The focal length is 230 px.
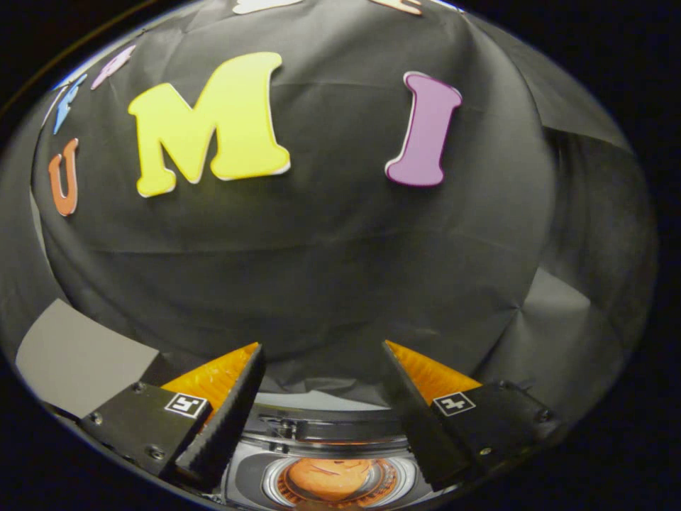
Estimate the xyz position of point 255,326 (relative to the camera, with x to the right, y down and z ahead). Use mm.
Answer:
(-253, 248, 626)

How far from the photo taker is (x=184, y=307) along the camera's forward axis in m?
0.568

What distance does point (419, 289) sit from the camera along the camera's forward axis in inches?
22.88

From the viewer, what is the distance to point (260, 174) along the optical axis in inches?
14.26

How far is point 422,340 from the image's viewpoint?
0.649 metres

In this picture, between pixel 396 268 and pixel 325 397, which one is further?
pixel 325 397

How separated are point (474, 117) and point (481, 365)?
0.786 meters

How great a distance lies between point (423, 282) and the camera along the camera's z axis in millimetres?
569

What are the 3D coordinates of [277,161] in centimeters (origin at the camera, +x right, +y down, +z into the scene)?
(-10.6, -18.6, 35.1)

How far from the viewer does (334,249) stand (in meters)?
0.498

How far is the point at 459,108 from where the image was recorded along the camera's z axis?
13.27 inches

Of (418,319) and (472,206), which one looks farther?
(418,319)

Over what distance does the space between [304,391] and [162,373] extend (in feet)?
3.399

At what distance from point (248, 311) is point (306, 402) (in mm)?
756

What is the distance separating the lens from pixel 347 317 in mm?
631

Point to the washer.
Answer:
(317,454)

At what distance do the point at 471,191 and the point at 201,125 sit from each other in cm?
57.9

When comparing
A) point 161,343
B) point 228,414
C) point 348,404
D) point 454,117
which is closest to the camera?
point 228,414
